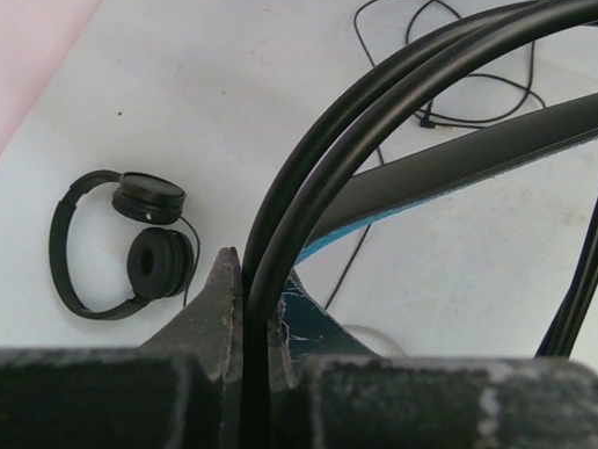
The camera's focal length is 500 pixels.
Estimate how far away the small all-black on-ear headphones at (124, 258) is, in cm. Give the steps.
True size ≈ 14.3 cm
Endpoints: (124, 173), (124, 317)
Size in the image = 317 - 173 = 144 px
Depth = focal length · true size / size in the image = 500 · 14.3 / 144 = 49.7 cm
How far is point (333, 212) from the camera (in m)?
0.111
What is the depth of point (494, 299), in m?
0.395
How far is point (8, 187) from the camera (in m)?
0.620
